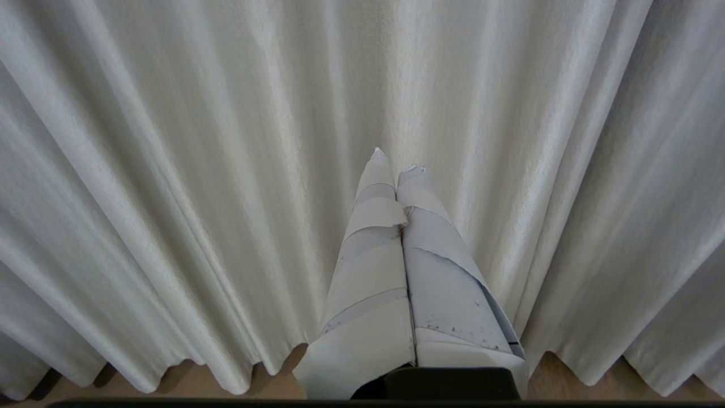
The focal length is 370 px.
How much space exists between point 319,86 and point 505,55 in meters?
0.255

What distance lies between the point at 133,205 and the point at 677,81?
0.792m

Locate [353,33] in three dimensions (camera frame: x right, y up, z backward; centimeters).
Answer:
(-1.5, 23.3, -48.6)

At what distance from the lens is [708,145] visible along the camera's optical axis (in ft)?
1.770

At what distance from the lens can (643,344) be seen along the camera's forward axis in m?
0.906

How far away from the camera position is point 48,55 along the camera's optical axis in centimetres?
45.4

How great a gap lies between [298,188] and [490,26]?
334 millimetres

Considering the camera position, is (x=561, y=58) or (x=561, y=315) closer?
(x=561, y=58)

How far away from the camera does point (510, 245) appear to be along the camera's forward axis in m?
0.590

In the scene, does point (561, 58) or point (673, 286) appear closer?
point (561, 58)

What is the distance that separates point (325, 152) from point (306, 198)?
0.084 metres

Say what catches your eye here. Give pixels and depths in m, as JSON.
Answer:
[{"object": "light brown floor", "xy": [187, 377], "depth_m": 1.162}]

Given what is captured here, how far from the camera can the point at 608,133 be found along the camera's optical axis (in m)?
0.512

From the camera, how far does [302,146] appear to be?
51.0 cm

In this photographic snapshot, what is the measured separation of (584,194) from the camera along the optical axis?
1.929 feet

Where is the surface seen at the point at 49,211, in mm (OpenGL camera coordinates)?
(-631, -5, -723)

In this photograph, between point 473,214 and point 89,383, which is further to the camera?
point 89,383

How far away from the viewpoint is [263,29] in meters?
0.398
